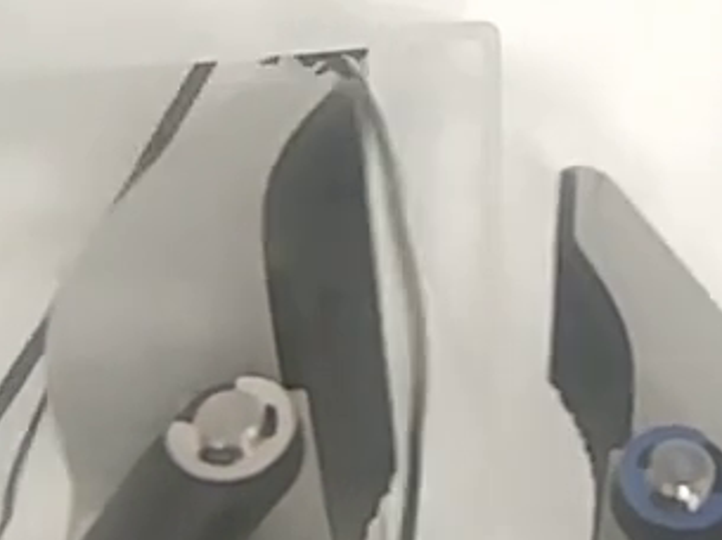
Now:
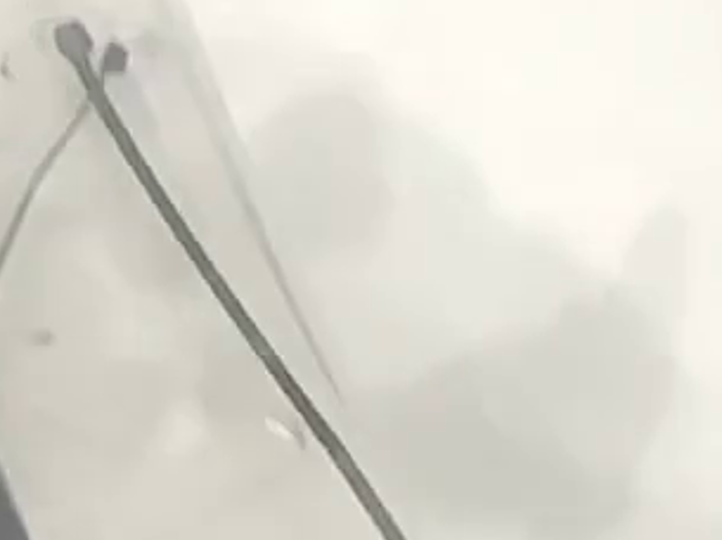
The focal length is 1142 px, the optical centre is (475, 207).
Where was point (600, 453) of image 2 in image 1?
hidden
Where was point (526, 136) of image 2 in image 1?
[719, 160]
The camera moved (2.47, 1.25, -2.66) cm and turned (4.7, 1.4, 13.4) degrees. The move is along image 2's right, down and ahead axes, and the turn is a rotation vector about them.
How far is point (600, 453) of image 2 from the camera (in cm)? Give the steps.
Match in image 1: hidden, so can't triangulate
Depth by eye ≈ 22.5 cm
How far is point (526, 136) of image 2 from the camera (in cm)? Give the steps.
Match in image 1: (719, 160)
Lens distortion: small
Corrected for the turn = (719, 160) rotated by (-4.7, -1.4, -13.4) degrees = (683, 201)
Shift in x = 683 − 526 = 157 px
Pixels from centre = 683 − 475 = 208 px
Depth = (focal length × move right − pixels from centre × move ahead) ÷ shift = (1142 × 2.47 − 208 × (-2.66)) ÷ 157 = (2820.74 − (-553.28)) ÷ 157 = 3374.02 ÷ 157 = 21.5 cm
